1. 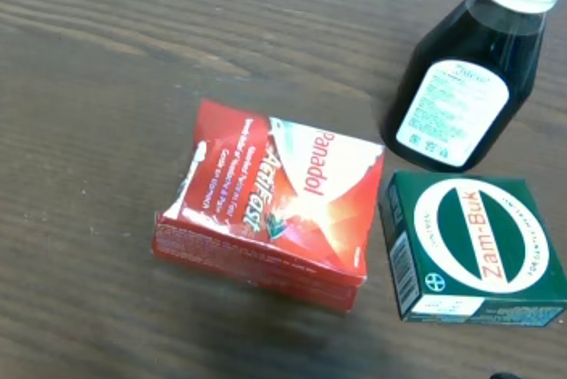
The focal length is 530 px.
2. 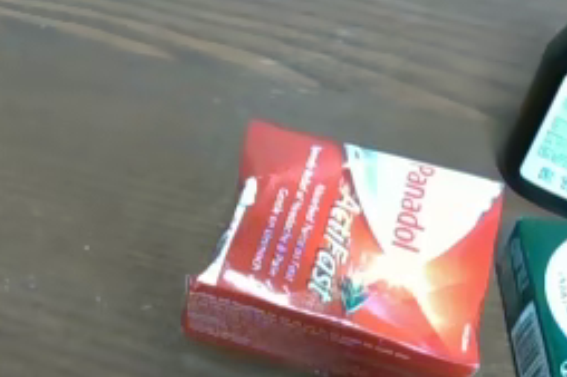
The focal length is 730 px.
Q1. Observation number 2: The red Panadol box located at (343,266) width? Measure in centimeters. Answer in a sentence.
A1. The red Panadol box located at (343,266) measures 7.7 centimetres across.

